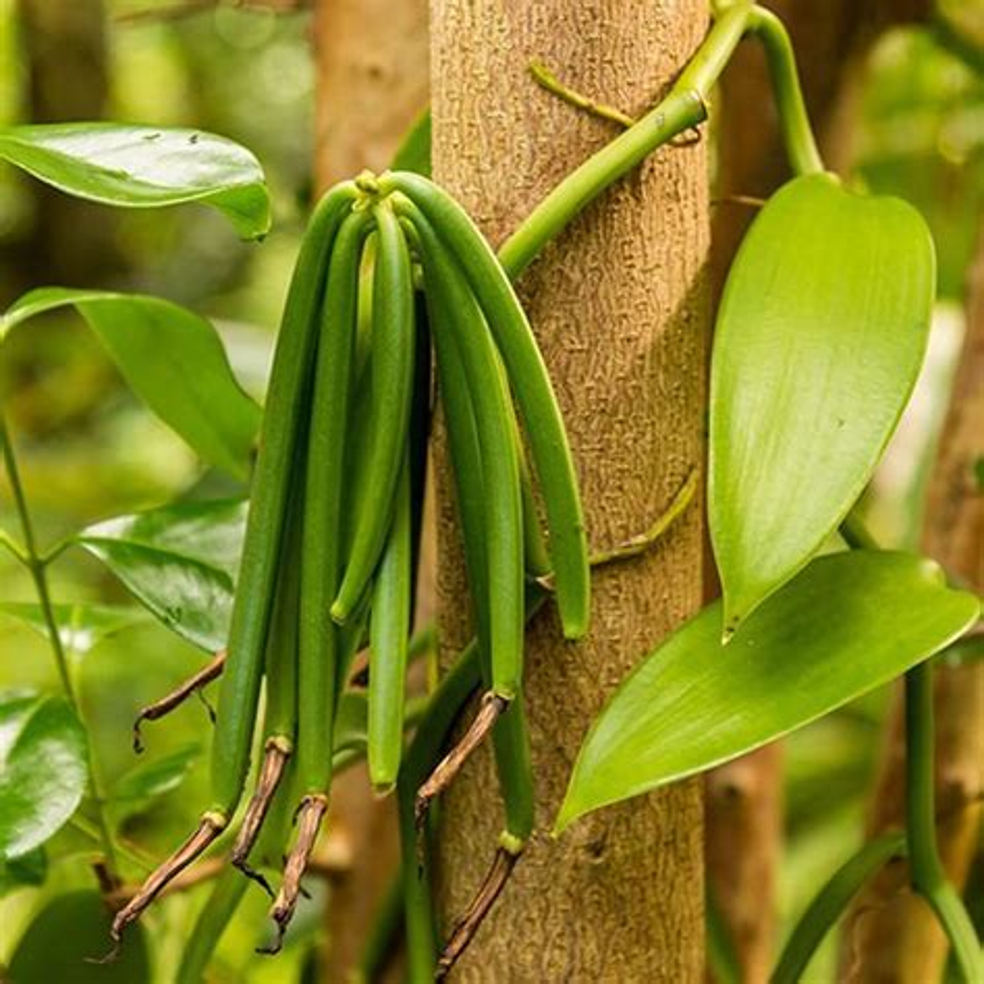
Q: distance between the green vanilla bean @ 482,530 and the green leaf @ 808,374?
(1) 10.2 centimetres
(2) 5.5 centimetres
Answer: (1)
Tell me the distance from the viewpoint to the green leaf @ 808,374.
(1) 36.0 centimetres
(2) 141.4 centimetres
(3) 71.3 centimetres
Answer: (3)
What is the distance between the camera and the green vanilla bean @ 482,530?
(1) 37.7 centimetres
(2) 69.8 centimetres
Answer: (2)
